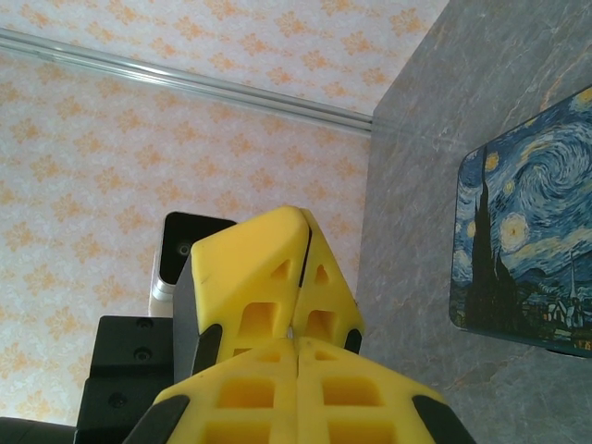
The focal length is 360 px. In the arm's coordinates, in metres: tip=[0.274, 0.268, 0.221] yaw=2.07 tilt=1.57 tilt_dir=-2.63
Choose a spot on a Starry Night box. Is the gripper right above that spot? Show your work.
Starry Night box: at (521, 284)
Going straight down, the gripper lands at: (301, 355)
Offset right in the picture ≈ -0.017 m, ignoring height (the point only appears right of the landing spot because of the viewpoint)
Offset up in the picture ≈ 0.091 m
Picture right, in the arm's axes = (cos(yaw), sin(yaw)) = (cos(2.07), sin(2.07)) = (-0.479, 0.878)
Picture up, in the arm's axes = (-sin(yaw), cos(yaw)) = (-0.878, -0.479)
Move = offset right · picture right + offset up · picture up = -0.017 · (-0.479, 0.878) + 0.091 · (-0.878, -0.479) = (-0.072, -0.059) m
Goal = tip + move = (0.274, 0.268) + (-0.072, -0.059) = (0.202, 0.209) m
Distance to move = √((-0.072)² + (-0.059)²) = 0.093 m
Lined up (within 0.02 m)? 0.093 ≥ 0.02, so no
